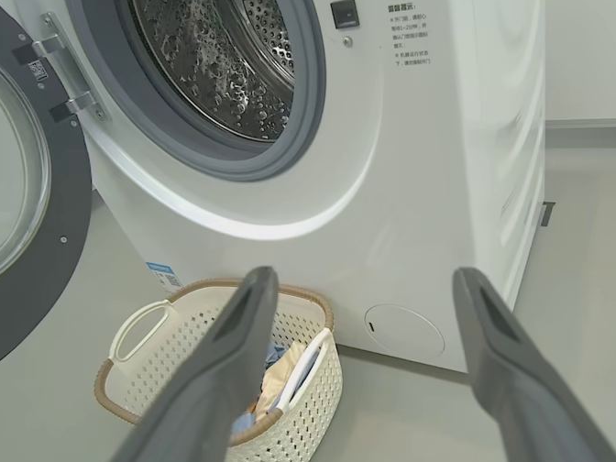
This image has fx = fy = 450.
**Depth estimate for the spot at pixel (158, 121), please. Use centimeters. Round it.**
58

**Check whether the distance from the camera to the spot at pixel (3, 379) is below 53 centimeters.**
nope

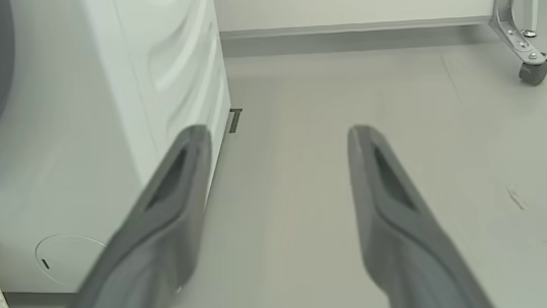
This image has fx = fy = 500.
**Depth estimate for the spot at pixel (271, 188), please. Use centimeters. Round it.**
78

**Check whether the distance from the camera to the spot at pixel (520, 96) is below 40 centimeters.**
nope

